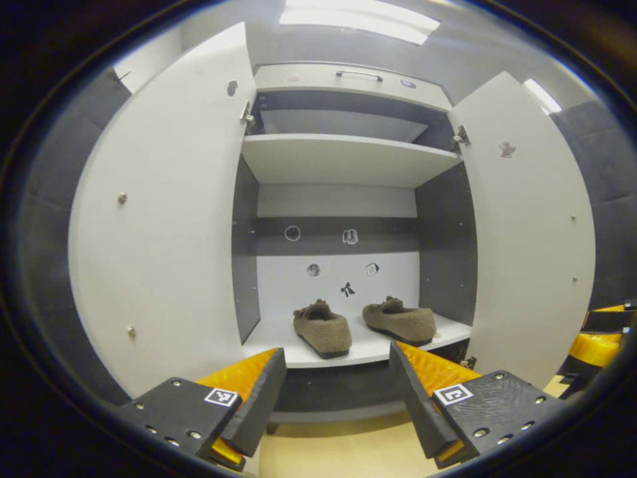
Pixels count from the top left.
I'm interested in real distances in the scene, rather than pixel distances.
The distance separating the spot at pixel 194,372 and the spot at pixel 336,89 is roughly 64.7 cm.
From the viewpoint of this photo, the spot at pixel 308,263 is 61.3 cm away.
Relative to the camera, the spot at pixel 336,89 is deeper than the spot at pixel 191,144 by 20.8 cm.
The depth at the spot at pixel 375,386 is 42.7 cm.
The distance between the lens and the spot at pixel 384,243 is 63.8 cm.
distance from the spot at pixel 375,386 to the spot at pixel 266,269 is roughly 49.3 cm
